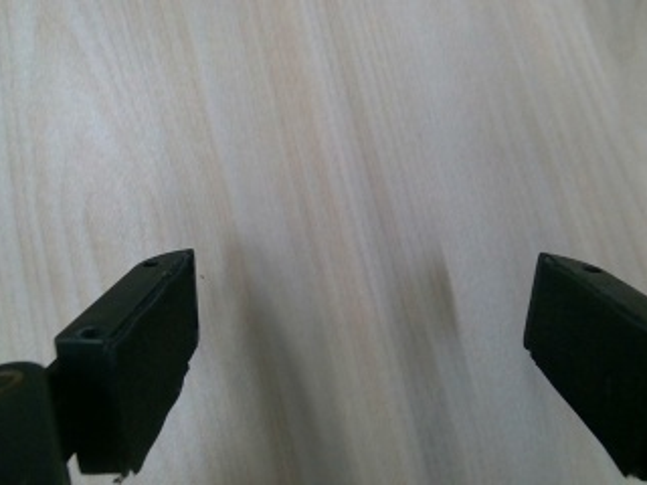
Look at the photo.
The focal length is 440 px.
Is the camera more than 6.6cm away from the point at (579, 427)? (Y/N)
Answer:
Y
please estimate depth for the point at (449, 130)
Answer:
I'd say 13.1cm.
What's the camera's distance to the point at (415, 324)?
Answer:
12.7cm.
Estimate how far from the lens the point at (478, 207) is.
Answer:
13.0cm.
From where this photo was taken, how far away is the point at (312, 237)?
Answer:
Around 12.6cm.
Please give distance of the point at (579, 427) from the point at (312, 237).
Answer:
About 9.7cm.
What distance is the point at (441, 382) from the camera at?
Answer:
I'd estimate 12.7cm.
